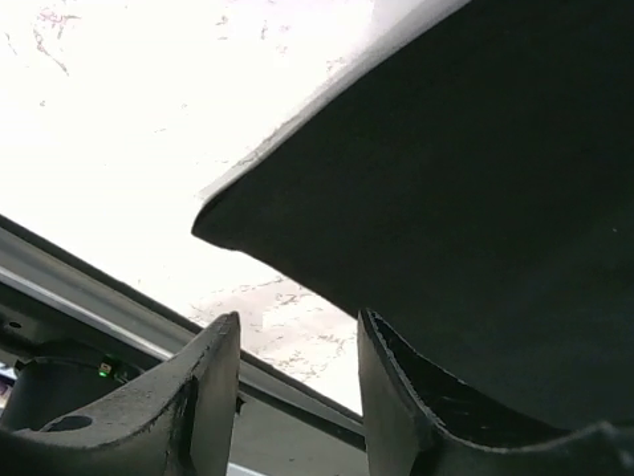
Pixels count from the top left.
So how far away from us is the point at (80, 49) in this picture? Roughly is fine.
around 15 centimeters
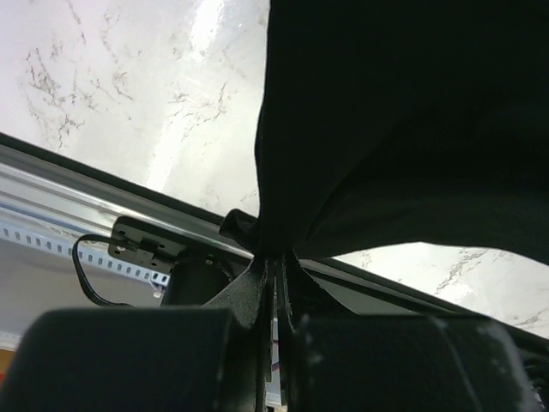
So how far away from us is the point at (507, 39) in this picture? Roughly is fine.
around 18 centimeters
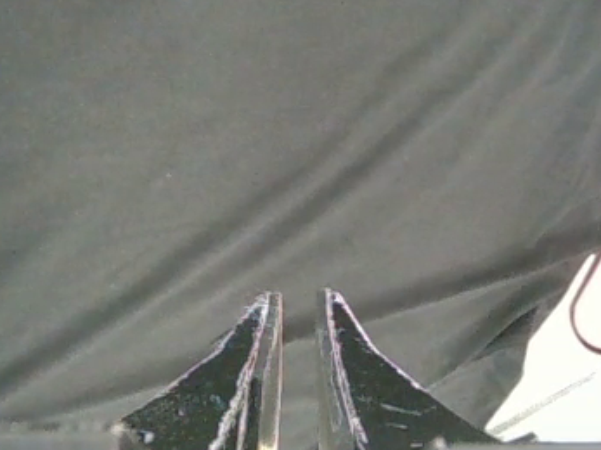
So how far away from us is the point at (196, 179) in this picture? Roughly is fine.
around 28 centimeters
